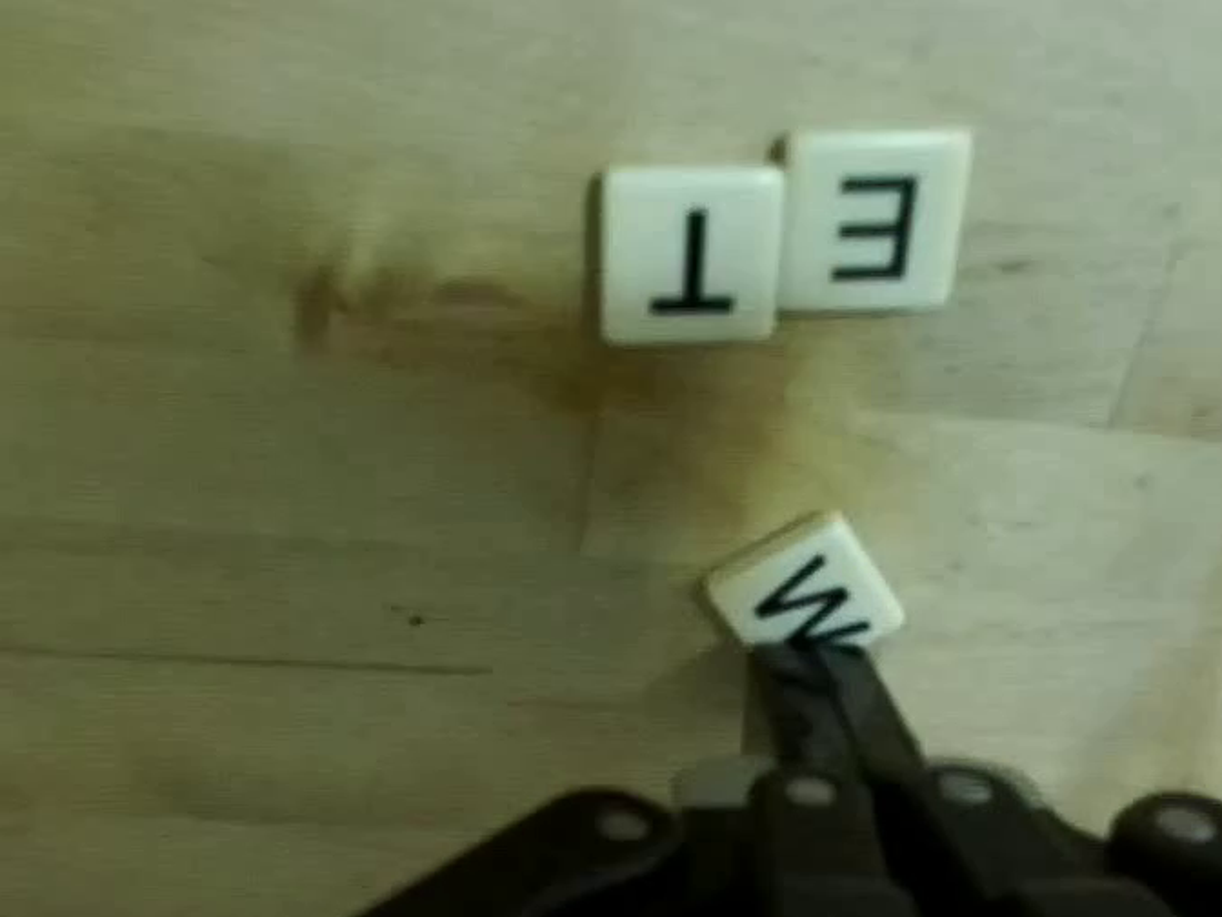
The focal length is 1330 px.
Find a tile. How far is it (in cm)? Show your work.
Position in the image: (691, 219)
Edge pixels: (602, 255), (779, 255)
Apparent size = 779 − 602 = 177 px
Physical size ≈ 1.9 cm
Distance from the camera = focal length × physical size / apparent size = 1330 × 1.9 / 177 = 14.3 cm
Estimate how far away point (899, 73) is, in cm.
13.5
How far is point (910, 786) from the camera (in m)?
0.13
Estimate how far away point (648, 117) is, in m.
0.14
